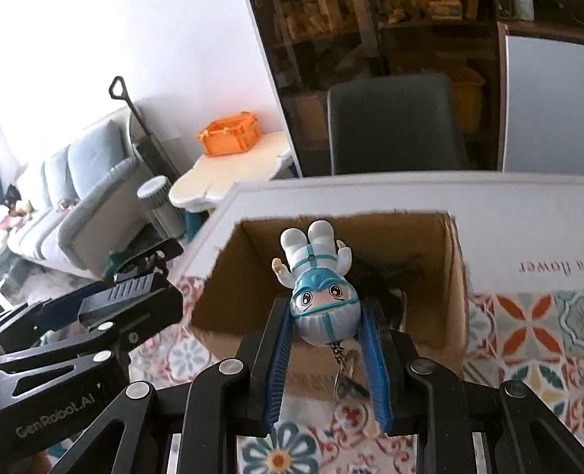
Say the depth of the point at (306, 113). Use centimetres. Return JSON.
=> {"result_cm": 124.7}
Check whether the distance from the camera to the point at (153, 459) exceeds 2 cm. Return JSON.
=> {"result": true}
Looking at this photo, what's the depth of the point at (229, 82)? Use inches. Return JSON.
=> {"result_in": 59.9}
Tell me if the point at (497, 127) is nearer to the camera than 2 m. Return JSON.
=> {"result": true}
